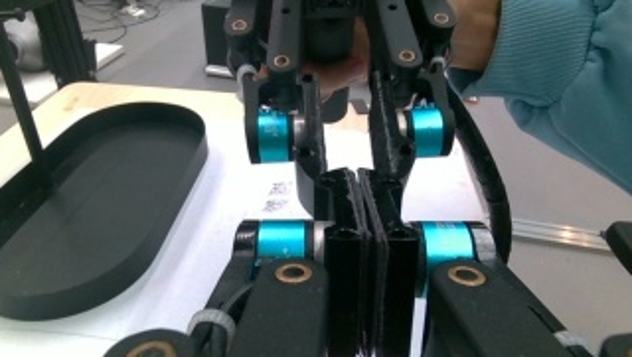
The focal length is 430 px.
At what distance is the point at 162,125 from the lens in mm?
534

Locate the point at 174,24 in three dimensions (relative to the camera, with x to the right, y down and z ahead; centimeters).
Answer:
(-89.2, -97.2, 270.6)

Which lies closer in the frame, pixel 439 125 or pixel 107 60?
pixel 439 125

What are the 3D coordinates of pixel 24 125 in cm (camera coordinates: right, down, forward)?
(-26.5, -4.8, 38.6)

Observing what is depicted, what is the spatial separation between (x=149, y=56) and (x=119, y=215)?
213.4cm

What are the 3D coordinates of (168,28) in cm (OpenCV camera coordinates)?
(-90.6, -92.3, 263.7)

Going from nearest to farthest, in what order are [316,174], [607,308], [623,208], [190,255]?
1. [316,174]
2. [190,255]
3. [607,308]
4. [623,208]

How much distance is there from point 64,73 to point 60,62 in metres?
0.037

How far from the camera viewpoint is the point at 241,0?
15.6 cm

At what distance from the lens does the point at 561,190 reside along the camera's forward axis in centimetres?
162.7

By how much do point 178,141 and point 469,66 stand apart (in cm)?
35.7

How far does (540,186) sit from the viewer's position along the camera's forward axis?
164.2 cm

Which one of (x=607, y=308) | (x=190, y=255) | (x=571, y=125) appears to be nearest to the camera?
(x=571, y=125)

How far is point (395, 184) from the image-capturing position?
11.2 cm

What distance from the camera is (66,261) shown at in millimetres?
360

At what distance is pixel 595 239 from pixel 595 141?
1.380 m

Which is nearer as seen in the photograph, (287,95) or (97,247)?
(287,95)

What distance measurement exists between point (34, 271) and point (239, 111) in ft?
1.119

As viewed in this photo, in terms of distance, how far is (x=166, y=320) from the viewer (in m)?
0.319

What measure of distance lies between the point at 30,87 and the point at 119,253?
1.889 m

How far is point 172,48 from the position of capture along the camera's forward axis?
240.1cm

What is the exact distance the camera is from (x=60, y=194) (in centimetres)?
42.6

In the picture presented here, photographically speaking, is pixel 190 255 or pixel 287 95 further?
pixel 190 255
